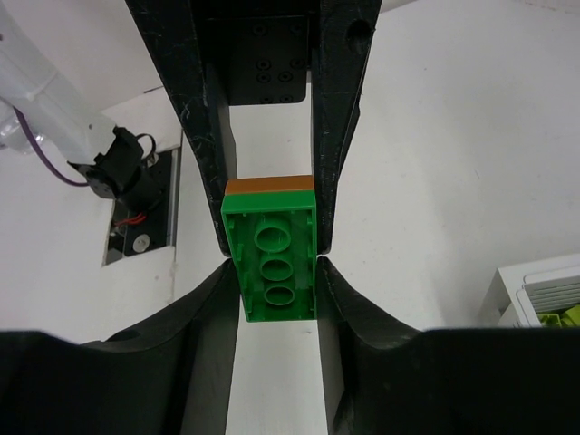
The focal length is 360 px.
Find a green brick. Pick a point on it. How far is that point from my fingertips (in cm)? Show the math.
Where the fingertips would meet: at (279, 266), depth: about 14.9 cm
Green brick: at (270, 227), depth: about 12.2 cm
Forward = object depth - fingertip depth = 12.2 - 14.9 = -2.7 cm
Right of the fingertips: about -0.2 cm
Down from the fingertips: about -1.7 cm
Total distance = sqrt(forward^2 + right^2 + down^2) = sqrt((-2.7)^2 + (-0.2)^2 + (-1.7)^2) = 3.2 cm
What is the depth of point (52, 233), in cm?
63.7
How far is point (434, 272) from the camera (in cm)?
39.8
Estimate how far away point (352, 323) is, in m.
0.081
